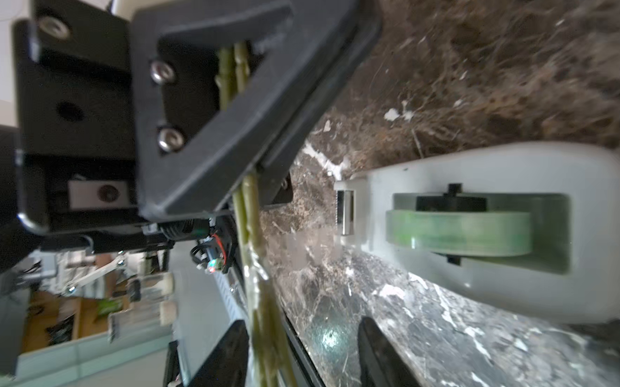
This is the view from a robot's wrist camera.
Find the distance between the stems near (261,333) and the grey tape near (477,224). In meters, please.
0.082 m.
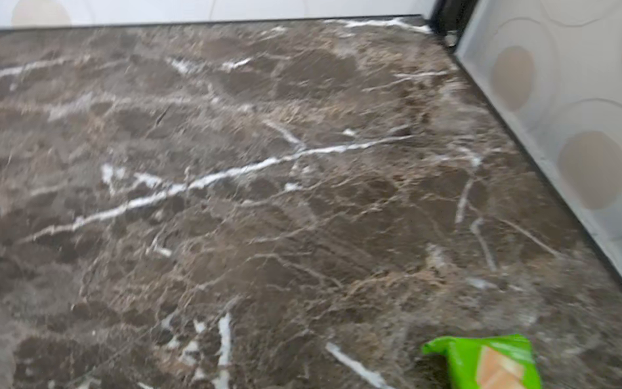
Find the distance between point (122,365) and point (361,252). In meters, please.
0.148 m.
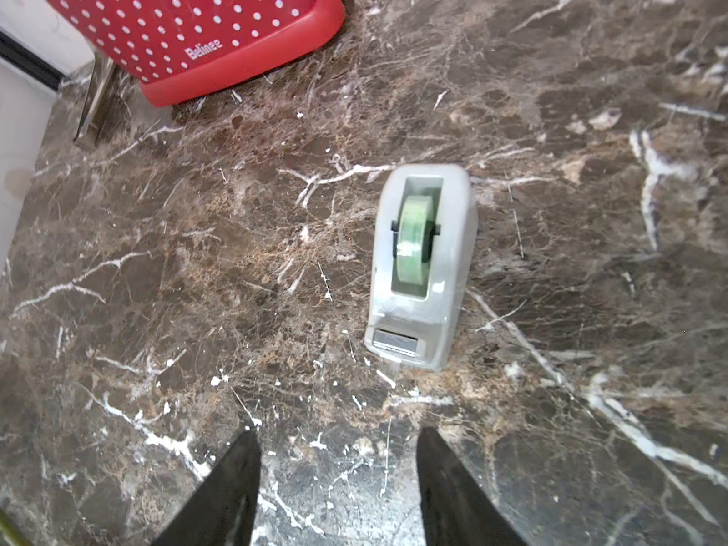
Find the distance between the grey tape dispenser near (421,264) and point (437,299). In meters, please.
0.023 m.
